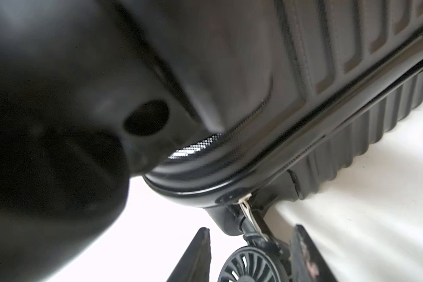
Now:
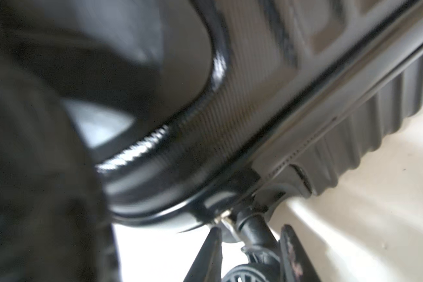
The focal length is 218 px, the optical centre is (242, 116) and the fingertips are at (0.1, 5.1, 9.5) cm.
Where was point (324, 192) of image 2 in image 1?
[308, 197]
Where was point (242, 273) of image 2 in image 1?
[246, 252]
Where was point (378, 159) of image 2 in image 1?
[349, 173]
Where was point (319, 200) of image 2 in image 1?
[302, 203]
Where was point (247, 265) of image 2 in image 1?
[250, 246]
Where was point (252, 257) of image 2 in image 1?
[252, 242]
